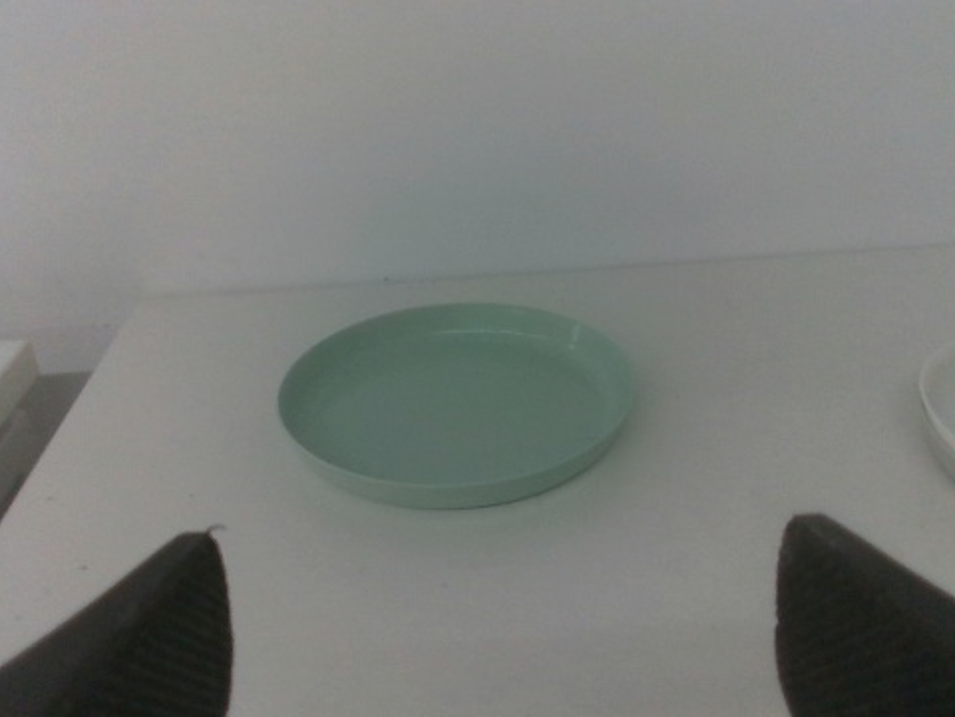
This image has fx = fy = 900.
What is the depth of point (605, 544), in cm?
38.1
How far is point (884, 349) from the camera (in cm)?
51.8
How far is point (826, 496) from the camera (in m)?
0.402
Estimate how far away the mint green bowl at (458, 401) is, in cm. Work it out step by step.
Actual size ≈ 17.9 cm
Edge pixels: (279, 405), (629, 405)
Size in the image = 629 − 279 = 350 px
Distance = focal length × actual size / size in the image = 900 × 17.9 / 350 = 46.0 cm
